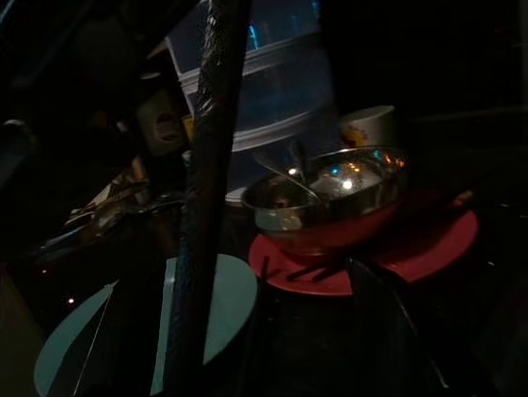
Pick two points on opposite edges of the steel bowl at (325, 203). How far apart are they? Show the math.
Physical size ≈ 13.6 cm
Opposite edges: (261, 229), (407, 172)
Apparent size = √((407 − 261)² + (229 − 172)²) = 157 px
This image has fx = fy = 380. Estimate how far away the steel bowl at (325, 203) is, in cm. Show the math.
Depth = focal length × physical size ÷ apparent size = 380 × 13.6 ÷ 157 = 32.9 cm
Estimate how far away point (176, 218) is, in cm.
68.6
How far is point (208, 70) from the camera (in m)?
0.076
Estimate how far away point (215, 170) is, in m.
0.077
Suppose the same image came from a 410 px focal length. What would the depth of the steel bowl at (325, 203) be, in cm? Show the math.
Depth = focal length × physical size ÷ apparent size = 410 × 13.6 ÷ 157 = 35.5 cm
